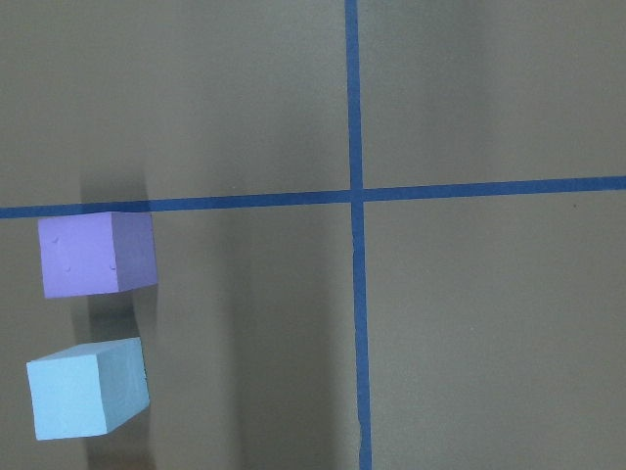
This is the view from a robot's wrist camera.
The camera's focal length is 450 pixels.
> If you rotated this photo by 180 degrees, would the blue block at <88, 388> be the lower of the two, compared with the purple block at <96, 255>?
no
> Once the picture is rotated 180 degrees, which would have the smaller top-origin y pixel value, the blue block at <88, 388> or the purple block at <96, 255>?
the blue block
